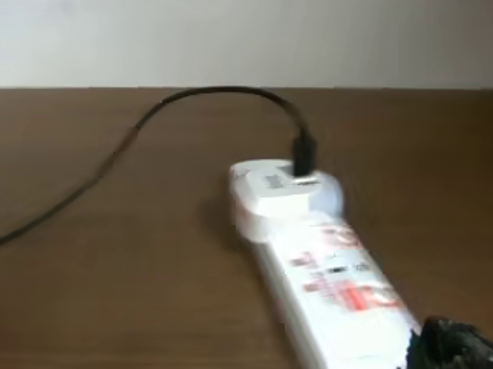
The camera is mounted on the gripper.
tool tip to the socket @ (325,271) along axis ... 18cm.
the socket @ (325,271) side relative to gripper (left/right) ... Right.
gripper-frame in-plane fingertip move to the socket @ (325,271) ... 9cm to the right, 12cm down.
